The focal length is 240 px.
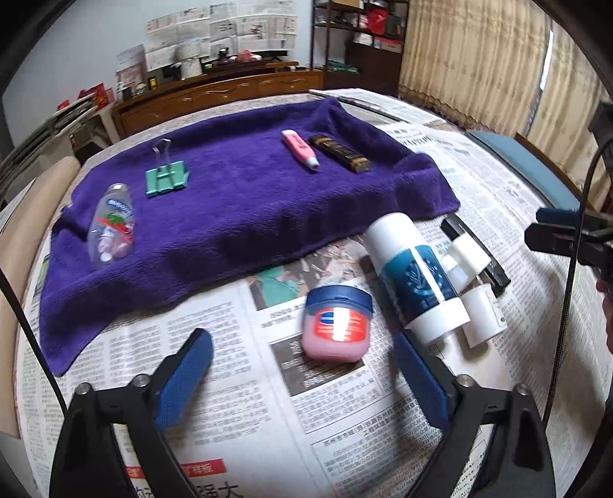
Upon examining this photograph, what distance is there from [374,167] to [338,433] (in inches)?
8.82

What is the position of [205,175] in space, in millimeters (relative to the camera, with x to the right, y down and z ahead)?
(-95, -89, 204)

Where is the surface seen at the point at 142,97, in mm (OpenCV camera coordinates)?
(-1223, -1295, 1125)

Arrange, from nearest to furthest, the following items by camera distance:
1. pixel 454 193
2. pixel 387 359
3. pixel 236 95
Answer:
pixel 387 359, pixel 454 193, pixel 236 95

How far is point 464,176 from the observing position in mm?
237

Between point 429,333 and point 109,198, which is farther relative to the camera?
point 109,198

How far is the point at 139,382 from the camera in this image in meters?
0.061

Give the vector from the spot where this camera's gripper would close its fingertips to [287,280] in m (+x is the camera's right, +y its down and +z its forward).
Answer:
(-0.009, -0.026, 0.011)

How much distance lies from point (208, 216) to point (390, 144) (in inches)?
7.11

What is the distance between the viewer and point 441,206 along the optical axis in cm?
18.2

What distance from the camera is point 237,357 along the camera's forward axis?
4.43 inches

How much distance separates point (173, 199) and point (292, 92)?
6.770 ft

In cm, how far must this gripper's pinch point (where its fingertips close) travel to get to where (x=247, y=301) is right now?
3.5

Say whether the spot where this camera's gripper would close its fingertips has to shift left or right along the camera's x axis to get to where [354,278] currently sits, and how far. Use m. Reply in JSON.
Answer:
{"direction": "right", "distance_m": 0.032}

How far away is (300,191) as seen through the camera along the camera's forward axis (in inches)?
7.38

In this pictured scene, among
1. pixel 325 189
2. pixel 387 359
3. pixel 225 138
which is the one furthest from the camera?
pixel 225 138

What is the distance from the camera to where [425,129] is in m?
0.317

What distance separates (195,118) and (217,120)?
18.3 centimetres

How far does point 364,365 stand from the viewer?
4.40 inches

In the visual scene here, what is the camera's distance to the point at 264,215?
0.123 metres

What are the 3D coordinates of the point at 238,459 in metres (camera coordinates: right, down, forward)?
(-0.030, 0.092, 0.081)

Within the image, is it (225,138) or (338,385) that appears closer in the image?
(338,385)

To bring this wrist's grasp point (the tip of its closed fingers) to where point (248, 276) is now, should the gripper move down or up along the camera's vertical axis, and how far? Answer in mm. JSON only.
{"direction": "up", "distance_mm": 29}

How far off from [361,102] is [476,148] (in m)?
0.251

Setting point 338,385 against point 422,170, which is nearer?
point 338,385

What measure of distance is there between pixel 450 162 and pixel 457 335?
9.94 inches

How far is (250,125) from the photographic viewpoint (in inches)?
9.94
